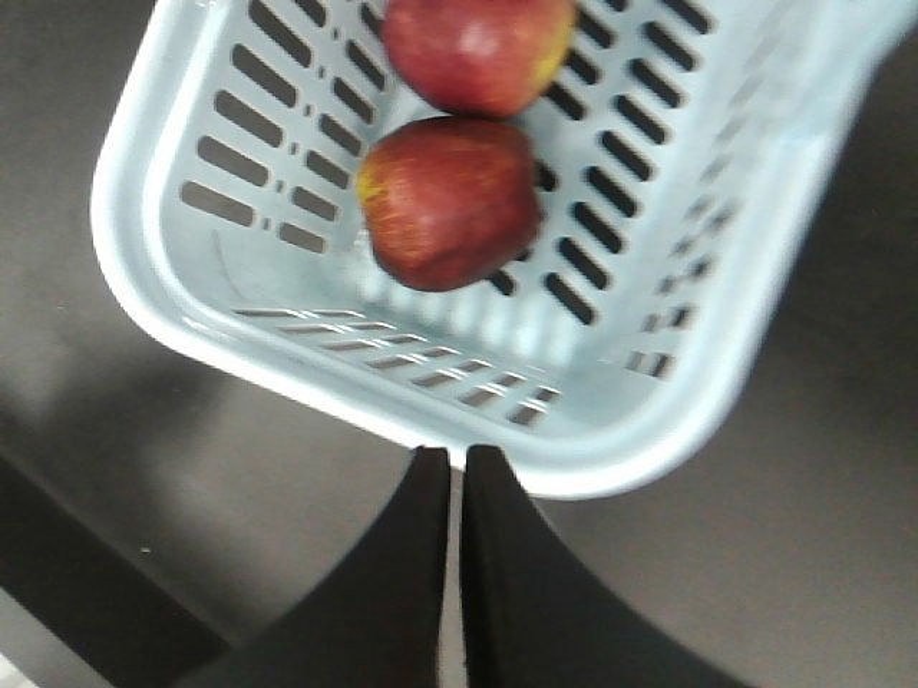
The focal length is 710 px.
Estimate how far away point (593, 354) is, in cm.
32.9
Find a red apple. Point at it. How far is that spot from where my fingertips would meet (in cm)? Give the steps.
Where the fingertips would meet: at (456, 496), depth ≈ 12.0 cm
Red apple: at (482, 58), depth ≈ 29.3 cm
Forward = object depth - fingertip depth = 29.3 - 12.0 = 17.3 cm
Right of the fingertips ≈ 1.1 cm
Down from the fingertips ≈ -13.8 cm
Total distance = √(forward² + right² + down²) = √(17.3² + 1.1² + (-13.8)²) = 22.2 cm
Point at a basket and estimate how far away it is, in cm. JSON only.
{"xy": [690, 125], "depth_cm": 33.6}
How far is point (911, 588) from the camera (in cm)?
30.9
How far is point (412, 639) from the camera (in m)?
0.06
